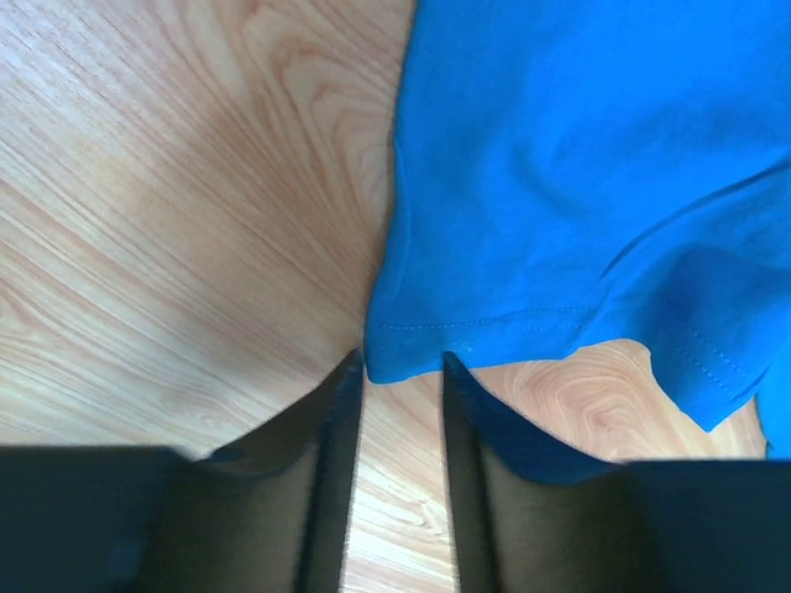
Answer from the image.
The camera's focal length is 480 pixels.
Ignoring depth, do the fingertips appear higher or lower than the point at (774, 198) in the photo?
Lower
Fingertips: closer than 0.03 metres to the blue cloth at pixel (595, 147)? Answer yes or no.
No
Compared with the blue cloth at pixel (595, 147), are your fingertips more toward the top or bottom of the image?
Bottom
